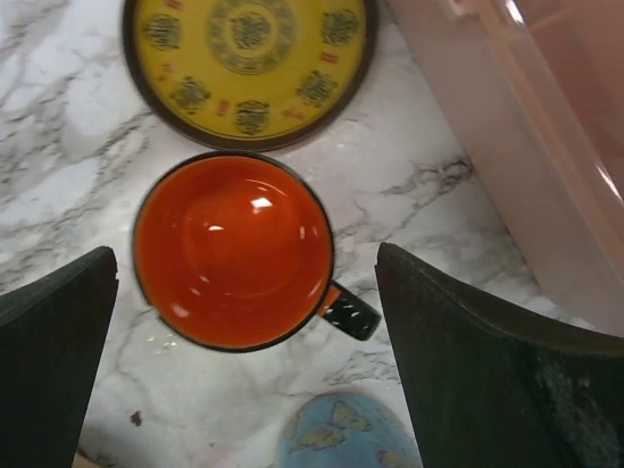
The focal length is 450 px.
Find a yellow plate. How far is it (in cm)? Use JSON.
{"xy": [251, 18], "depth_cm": 27.6}
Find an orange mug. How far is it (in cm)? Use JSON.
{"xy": [233, 240], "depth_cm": 27.4}
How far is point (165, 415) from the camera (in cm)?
27.7
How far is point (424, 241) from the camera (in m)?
0.275
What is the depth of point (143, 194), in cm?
27.9
